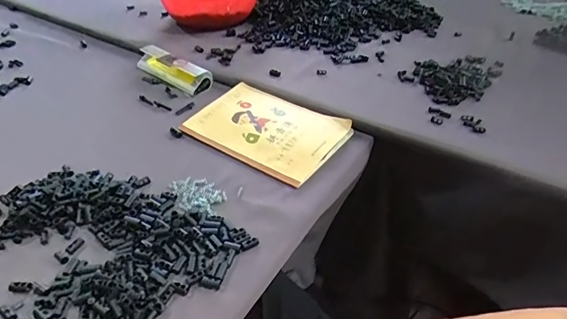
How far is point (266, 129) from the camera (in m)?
0.575
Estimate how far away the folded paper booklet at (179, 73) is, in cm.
69.7
